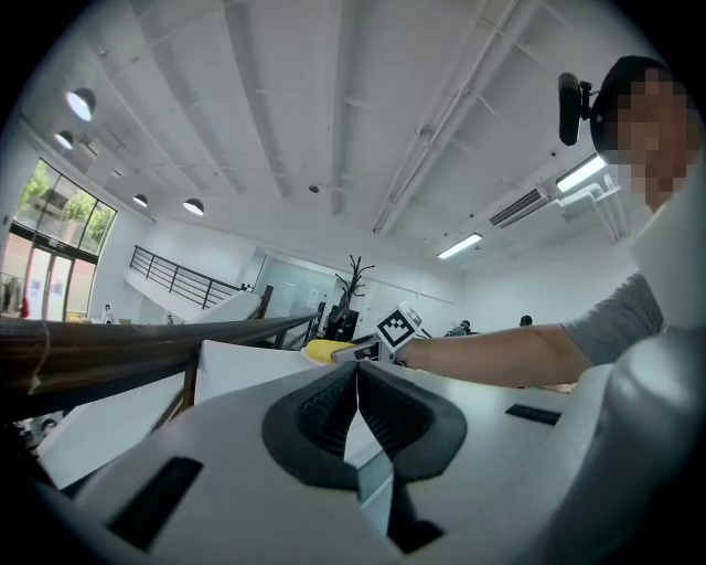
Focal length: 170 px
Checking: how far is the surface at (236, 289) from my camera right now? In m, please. About 3.75 metres from the camera.
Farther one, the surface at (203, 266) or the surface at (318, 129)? The surface at (203, 266) is more distant.
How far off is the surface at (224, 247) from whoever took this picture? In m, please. I'd estimate 3.82 metres.
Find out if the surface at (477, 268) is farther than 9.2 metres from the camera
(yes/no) no
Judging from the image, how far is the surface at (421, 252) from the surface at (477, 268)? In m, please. The distance is about 1.57 metres.
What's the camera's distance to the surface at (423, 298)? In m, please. 4.20 metres from the camera.
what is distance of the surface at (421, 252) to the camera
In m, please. 4.35 metres or so.
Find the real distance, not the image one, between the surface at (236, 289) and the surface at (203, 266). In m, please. Around 1.28 metres.
